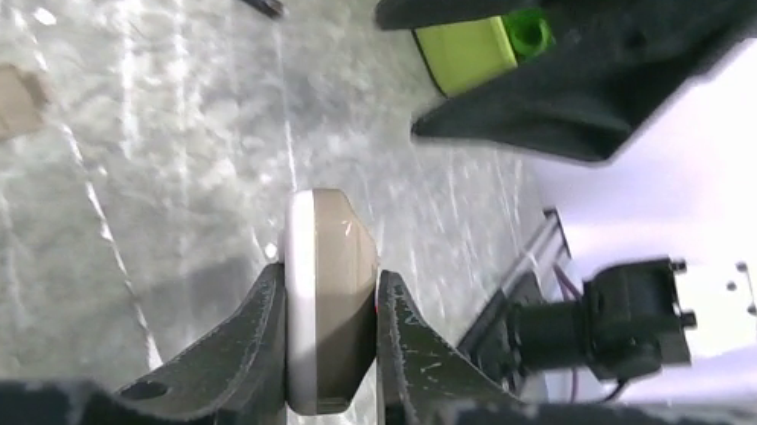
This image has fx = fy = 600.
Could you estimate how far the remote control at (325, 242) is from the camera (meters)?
~0.124 meters.
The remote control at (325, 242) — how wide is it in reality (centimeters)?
~1.8 centimeters.
